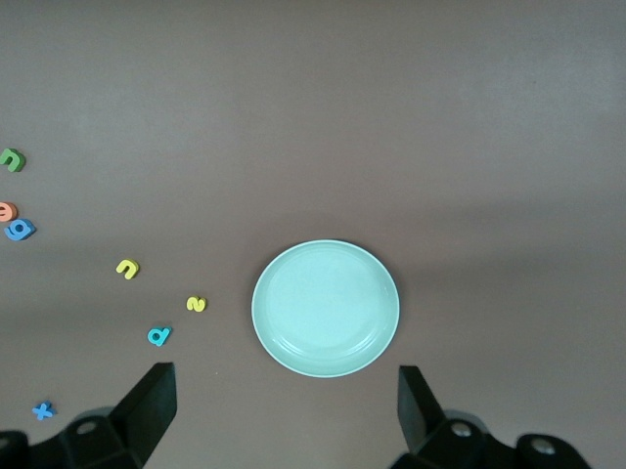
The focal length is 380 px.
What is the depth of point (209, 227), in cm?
50.9
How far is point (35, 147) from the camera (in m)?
0.49
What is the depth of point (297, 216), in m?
0.50
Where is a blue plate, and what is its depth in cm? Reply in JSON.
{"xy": [325, 298], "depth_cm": 52.5}
